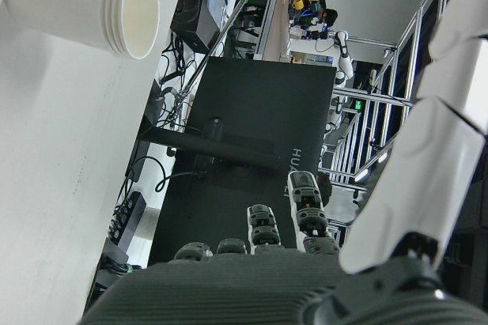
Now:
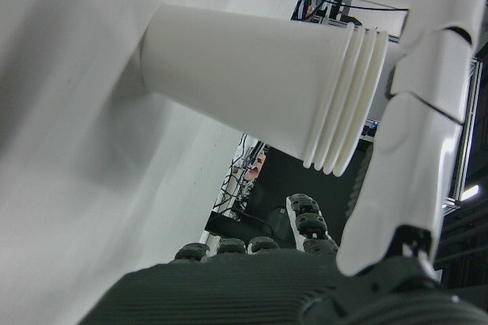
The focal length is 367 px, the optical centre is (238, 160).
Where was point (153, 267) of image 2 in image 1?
on the gripper
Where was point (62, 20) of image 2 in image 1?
out of view
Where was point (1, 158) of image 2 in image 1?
out of view
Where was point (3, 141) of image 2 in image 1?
out of view
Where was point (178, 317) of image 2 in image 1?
on the gripper
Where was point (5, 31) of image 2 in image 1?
out of view
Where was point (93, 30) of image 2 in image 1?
out of view
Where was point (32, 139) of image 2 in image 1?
out of view
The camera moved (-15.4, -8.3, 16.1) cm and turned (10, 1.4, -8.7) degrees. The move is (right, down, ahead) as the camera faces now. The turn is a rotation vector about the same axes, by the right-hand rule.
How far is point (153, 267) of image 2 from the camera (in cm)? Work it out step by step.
Same point in image 1: it moves with the camera, so can't triangulate
Estimated depth: about 9.3 cm
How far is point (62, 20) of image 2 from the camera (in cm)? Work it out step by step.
Same point in image 1: out of view, so can't triangulate
Estimated depth: about 12.0 cm
